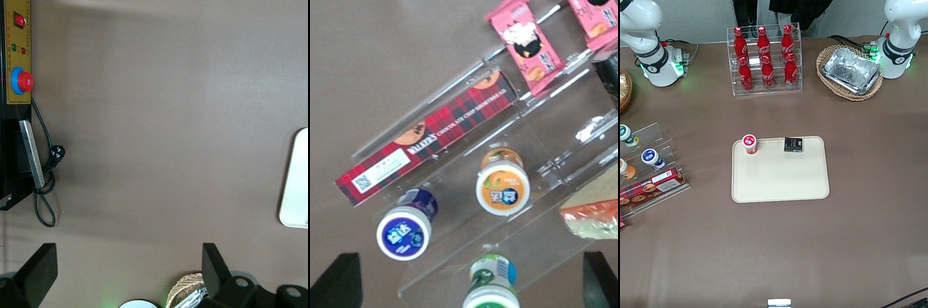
| more remote of the spot at x=481, y=150 and the spot at x=364, y=281 | The spot at x=364, y=281 |
| the spot at x=543, y=127 distance from viewpoint | 54 cm |
| the spot at x=432, y=209 camera depth | 47 cm |
| depth at the spot at x=578, y=141 | 53 cm |
| closest between the spot at x=530, y=34 and the spot at x=338, y=134 | The spot at x=530, y=34 |
| the spot at x=481, y=150–the spot at x=578, y=141 distance | 14 cm |
| the spot at x=432, y=209–the spot at x=364, y=281 distance | 24 cm |
